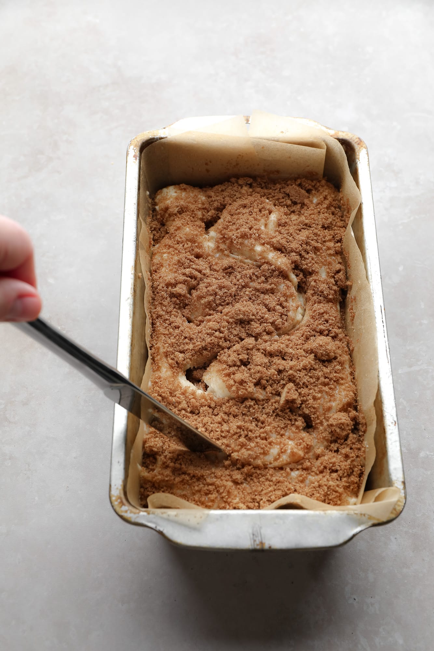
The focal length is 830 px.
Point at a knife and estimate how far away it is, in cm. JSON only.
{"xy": [119, 386], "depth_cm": 37.0}
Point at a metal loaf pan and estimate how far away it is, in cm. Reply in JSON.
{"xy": [136, 360], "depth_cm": 42.5}
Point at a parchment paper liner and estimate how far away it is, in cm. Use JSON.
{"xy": [270, 159], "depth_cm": 48.0}
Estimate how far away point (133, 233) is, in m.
0.448
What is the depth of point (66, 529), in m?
0.492
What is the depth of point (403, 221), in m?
0.571
